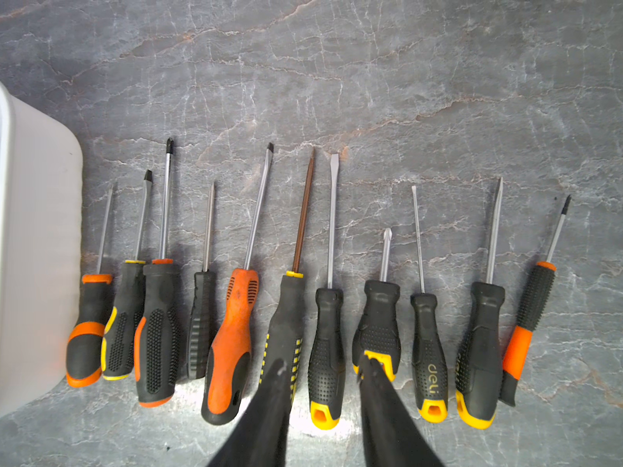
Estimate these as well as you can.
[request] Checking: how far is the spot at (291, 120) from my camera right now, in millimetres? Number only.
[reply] 224
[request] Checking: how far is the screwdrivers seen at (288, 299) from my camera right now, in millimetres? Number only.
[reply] 193
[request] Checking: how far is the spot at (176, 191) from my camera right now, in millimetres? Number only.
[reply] 234
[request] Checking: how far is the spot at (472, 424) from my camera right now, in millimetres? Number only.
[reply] 166
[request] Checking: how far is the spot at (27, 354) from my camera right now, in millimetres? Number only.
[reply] 190
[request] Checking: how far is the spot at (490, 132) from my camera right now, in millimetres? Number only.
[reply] 199
